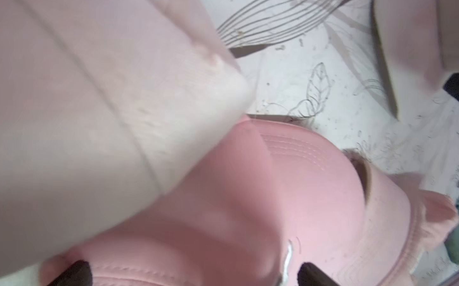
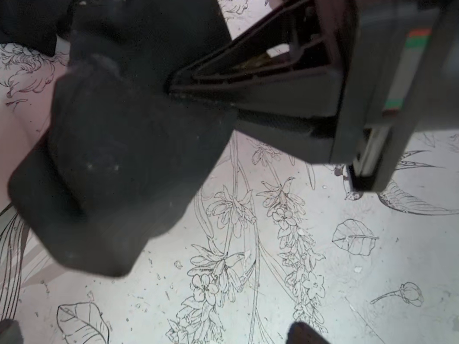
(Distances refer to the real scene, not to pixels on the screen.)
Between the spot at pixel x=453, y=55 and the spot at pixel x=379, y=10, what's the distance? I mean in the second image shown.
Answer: 0.037 m
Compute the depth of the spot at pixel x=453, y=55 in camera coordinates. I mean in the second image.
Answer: 0.119 m
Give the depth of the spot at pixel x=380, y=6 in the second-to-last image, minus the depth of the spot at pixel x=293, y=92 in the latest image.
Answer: 0.100 m
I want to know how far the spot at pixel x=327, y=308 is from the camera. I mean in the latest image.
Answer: 0.267 m
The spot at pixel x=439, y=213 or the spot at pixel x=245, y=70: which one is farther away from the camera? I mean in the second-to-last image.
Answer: the spot at pixel x=439, y=213
